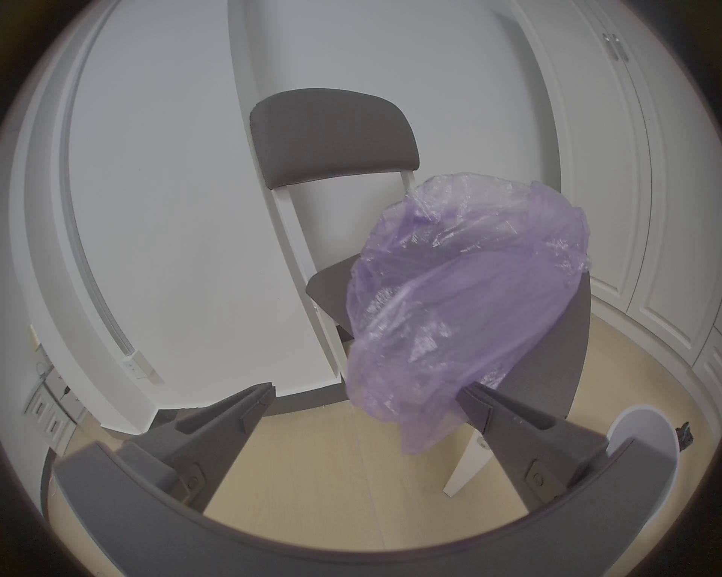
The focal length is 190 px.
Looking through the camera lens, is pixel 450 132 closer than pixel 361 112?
No

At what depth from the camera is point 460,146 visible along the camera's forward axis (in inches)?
23.27

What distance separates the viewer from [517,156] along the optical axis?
63.5 centimetres

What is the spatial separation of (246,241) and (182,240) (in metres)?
0.151

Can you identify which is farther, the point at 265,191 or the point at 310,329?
the point at 310,329

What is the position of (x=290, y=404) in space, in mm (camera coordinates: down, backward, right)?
(360, -537, -214)

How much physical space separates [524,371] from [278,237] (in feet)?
1.316

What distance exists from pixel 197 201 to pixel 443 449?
2.542 feet

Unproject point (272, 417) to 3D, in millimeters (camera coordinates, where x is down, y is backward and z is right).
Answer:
(429, -547, -288)

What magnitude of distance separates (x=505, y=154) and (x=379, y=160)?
2.396 ft

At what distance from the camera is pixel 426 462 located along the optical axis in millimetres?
353

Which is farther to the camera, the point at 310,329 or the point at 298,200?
the point at 298,200

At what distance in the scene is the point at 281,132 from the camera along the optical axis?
0.262 metres

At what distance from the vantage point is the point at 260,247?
0.357 metres

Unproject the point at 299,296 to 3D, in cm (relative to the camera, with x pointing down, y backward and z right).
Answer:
(1.5, -41.5, -12.9)

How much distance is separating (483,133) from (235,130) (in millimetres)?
876

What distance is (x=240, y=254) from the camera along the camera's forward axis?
0.354 m

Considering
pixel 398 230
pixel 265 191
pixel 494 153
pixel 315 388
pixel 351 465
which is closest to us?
pixel 398 230

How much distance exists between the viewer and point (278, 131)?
259 mm

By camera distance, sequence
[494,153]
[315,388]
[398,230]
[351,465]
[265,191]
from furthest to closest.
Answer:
[494,153] > [315,388] > [351,465] > [265,191] > [398,230]

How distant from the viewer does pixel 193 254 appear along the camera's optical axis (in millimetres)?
330

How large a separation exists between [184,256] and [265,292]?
201 mm

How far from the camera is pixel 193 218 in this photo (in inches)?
11.93
